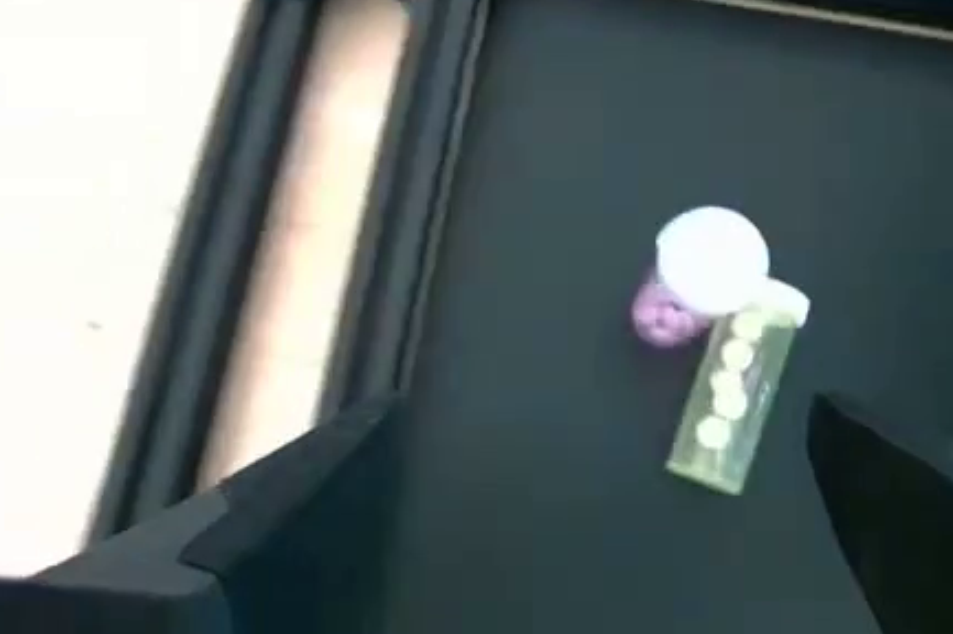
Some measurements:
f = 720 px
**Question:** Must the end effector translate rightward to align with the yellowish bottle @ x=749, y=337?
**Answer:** yes

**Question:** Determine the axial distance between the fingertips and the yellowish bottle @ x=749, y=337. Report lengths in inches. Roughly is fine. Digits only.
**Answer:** 4

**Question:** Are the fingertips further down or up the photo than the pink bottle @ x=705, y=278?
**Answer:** down

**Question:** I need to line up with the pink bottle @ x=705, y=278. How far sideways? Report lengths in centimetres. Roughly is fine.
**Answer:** right: 3

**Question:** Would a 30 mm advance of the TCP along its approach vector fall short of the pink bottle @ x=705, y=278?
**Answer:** yes

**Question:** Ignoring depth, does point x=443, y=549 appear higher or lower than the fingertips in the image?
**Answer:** lower

